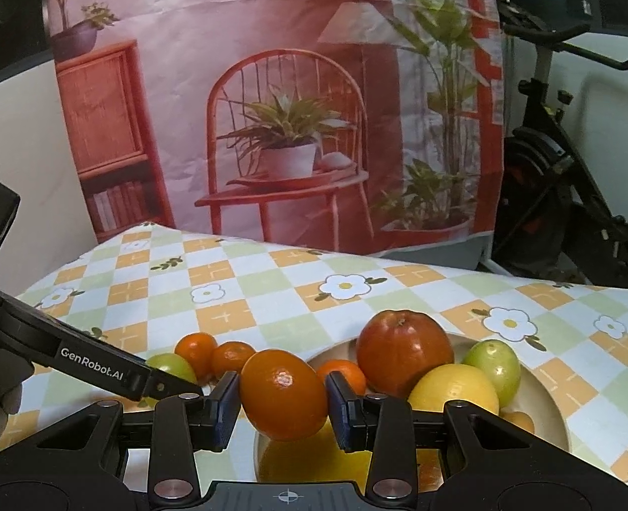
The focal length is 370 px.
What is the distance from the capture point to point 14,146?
0.898 m

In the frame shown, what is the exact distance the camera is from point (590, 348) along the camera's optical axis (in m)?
0.269

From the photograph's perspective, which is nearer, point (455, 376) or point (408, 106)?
point (455, 376)

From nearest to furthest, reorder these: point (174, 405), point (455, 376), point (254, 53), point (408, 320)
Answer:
point (174, 405)
point (455, 376)
point (408, 320)
point (254, 53)

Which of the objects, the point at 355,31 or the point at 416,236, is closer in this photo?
the point at 355,31

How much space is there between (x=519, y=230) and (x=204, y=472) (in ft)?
4.315

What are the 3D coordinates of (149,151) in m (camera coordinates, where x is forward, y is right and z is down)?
(0.808, -0.386, -0.258)

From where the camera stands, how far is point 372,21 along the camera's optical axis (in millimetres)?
839

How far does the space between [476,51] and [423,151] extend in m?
0.390

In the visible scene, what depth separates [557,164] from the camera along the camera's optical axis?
37.86 inches

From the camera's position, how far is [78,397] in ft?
0.863

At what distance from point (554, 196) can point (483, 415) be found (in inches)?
47.85

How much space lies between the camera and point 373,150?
990 mm

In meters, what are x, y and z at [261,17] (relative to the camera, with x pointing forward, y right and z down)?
(0.762, -0.114, -0.579)

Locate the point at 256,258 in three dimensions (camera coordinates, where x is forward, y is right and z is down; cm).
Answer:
(49.1, -7.7, 0.4)

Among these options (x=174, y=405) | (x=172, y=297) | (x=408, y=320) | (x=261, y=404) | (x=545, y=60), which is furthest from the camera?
(x=545, y=60)

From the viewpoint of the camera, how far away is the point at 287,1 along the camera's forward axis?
762mm

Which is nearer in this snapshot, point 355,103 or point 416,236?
point 355,103

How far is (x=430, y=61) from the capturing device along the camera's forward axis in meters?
0.929

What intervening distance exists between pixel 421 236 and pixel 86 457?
1.165 m

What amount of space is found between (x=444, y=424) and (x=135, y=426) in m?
0.080

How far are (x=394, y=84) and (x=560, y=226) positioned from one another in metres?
0.691

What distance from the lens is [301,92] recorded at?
869 millimetres
